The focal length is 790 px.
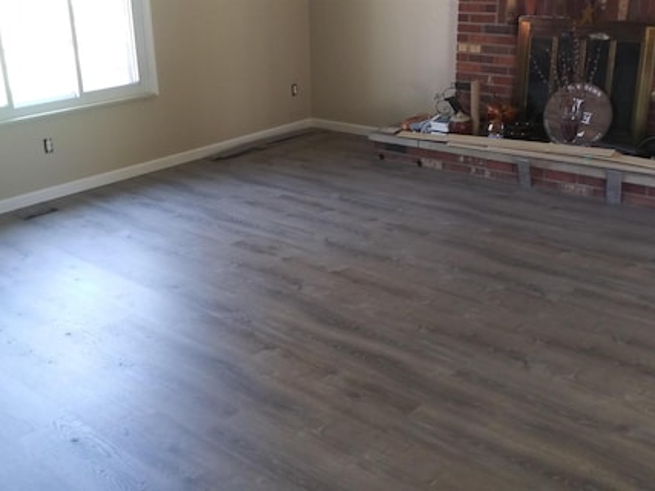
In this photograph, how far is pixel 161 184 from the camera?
5321 millimetres

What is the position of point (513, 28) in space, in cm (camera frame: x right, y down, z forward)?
(126, -147, 540)

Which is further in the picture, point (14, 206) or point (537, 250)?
point (14, 206)

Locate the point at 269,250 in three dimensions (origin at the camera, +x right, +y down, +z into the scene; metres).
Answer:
(-0.31, 0.03, 4.13)

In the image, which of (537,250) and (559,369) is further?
(537,250)

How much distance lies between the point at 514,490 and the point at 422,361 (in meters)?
0.78

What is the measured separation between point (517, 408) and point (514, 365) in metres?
0.29

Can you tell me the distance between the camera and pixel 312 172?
5.53 m

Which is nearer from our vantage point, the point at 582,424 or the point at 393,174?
the point at 582,424

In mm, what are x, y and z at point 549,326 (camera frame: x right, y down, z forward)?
(909, 330, 3270)

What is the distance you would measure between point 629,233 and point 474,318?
1384 millimetres

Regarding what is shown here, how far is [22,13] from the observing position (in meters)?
4.67

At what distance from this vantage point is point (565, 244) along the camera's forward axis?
13.6 ft

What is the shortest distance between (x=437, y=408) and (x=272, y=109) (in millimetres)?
4234

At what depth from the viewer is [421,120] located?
228 inches

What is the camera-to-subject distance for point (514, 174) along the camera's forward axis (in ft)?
16.9

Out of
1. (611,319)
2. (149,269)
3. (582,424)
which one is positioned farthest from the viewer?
(149,269)

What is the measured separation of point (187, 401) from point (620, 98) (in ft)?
11.5

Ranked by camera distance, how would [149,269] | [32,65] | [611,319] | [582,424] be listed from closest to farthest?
[582,424] < [611,319] < [149,269] < [32,65]

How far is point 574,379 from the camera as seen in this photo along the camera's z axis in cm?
287

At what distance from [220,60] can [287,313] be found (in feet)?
10.1

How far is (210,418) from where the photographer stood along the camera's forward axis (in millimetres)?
2664

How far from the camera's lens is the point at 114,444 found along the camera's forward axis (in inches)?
99.7
